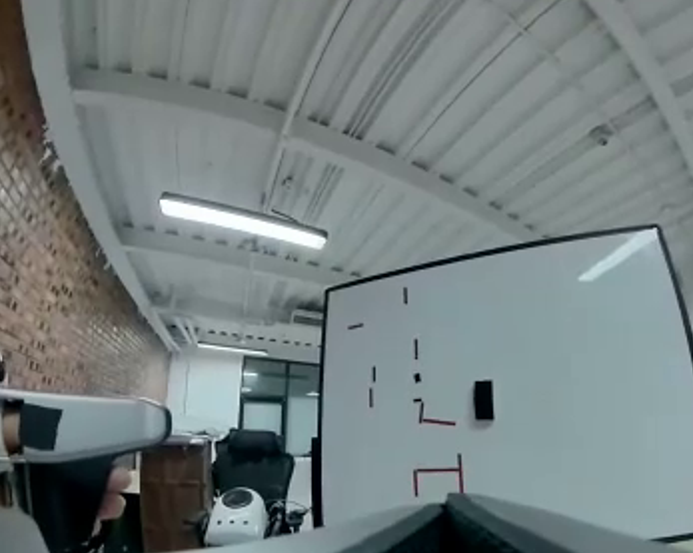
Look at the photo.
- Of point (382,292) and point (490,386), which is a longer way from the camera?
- point (382,292)
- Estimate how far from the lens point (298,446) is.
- 4.13 meters
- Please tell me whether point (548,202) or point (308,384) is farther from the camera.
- point (308,384)
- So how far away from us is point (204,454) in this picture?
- 1.92 meters
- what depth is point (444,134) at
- 1.91 meters
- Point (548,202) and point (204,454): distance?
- 3.33 meters
